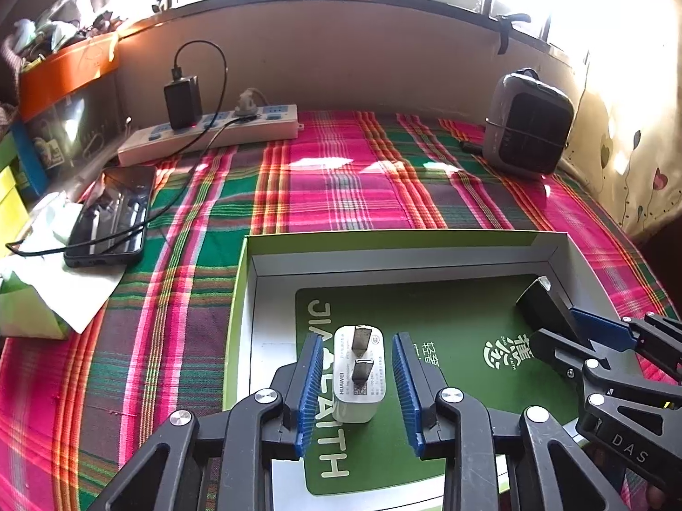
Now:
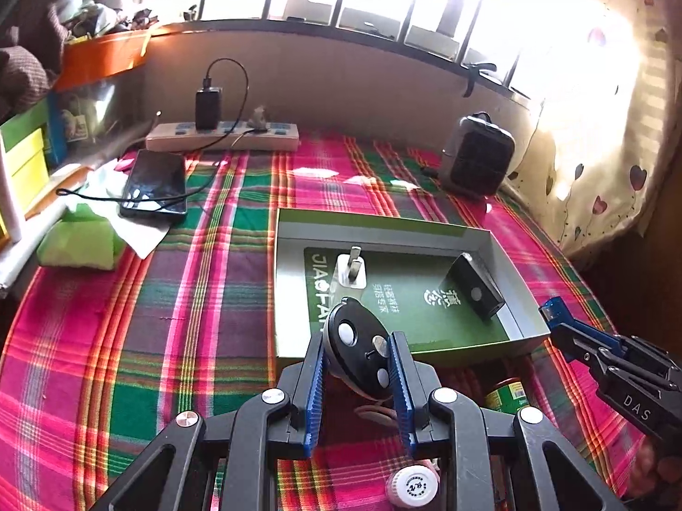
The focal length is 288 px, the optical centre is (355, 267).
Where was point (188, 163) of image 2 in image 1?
[162, 173]
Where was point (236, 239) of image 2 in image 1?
[200, 285]
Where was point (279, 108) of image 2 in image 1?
[277, 88]
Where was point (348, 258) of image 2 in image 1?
[353, 335]
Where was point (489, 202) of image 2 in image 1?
[547, 183]
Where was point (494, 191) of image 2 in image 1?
[553, 168]
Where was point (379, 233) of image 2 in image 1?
[408, 255]
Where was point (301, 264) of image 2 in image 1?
[290, 320]
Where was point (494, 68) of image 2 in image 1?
[528, 19]
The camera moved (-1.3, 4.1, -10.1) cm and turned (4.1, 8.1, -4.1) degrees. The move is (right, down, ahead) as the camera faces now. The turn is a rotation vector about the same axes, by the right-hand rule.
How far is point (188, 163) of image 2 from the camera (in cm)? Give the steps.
In image 1: (162, 173)
Lens distortion: too large to triangulate
Depth by eye ≈ 34.1 cm
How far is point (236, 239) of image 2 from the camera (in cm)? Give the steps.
In image 1: (200, 285)
Lens distortion: too large to triangulate
Depth by eye ≈ 25.4 cm
